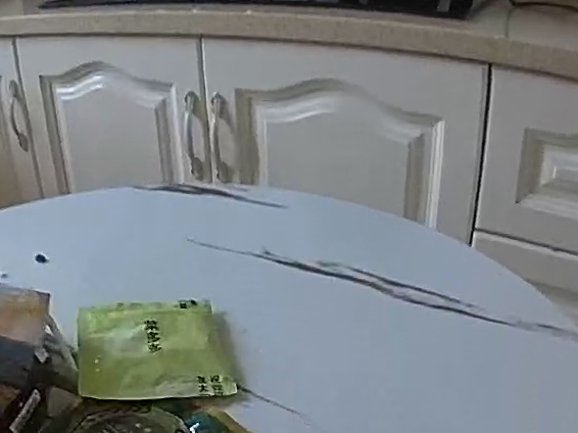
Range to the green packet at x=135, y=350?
About 12.7 in.
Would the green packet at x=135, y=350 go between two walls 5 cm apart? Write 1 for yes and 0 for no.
0
